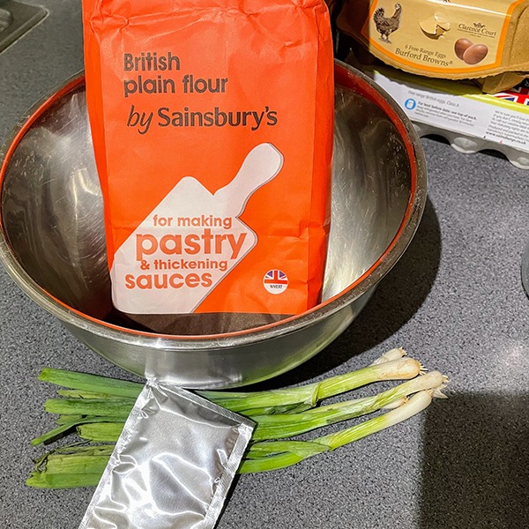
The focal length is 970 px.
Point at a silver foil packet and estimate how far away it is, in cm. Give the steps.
Location: (169, 464)
Edge pixels: (79, 527), (224, 409)
Size in pixels = √((224 - 79)² + (527 - 409)²) = 187 px
True size ≈ 11.5 cm
Depth = focal length · true size / size in pixels = 970 · 11.5 / 187 = 59.7 cm
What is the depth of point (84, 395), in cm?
63.2
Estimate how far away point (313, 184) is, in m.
0.602
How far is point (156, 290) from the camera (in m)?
0.620
